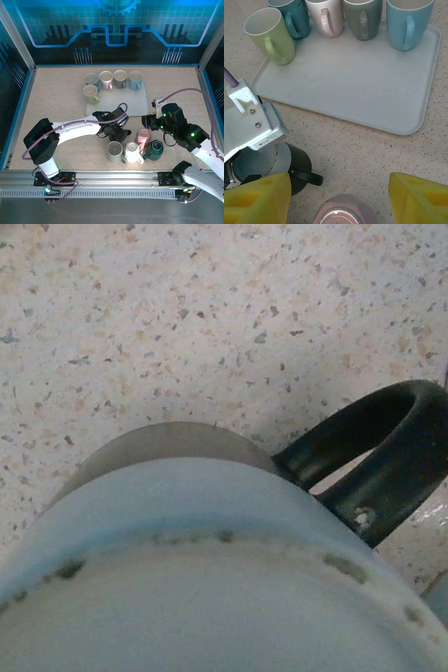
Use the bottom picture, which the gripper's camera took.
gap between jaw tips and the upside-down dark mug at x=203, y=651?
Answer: approx. 4.2 cm
